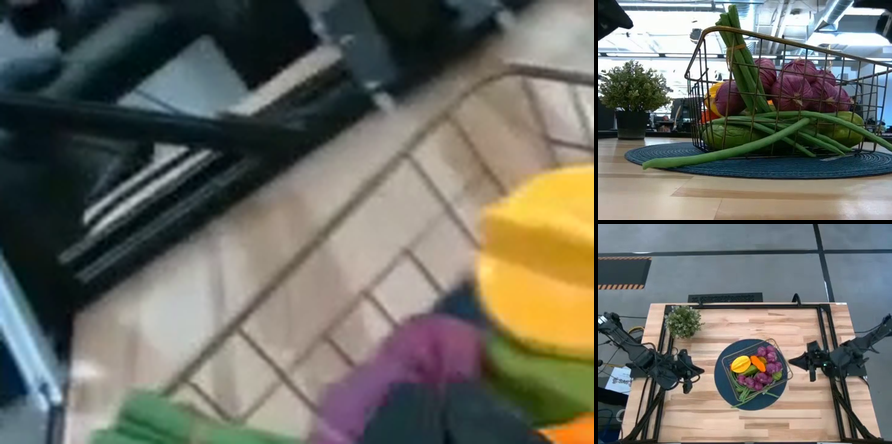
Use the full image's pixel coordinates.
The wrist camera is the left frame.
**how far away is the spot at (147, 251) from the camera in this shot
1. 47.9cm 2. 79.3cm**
2.

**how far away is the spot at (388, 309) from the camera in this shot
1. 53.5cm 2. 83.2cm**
1.

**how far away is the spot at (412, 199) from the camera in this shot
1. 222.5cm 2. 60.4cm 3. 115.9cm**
2.

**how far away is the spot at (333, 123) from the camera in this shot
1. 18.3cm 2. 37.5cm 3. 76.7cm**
3.

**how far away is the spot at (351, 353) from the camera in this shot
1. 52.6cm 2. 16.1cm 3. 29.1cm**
1.

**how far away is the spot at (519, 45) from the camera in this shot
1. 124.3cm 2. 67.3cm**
2.

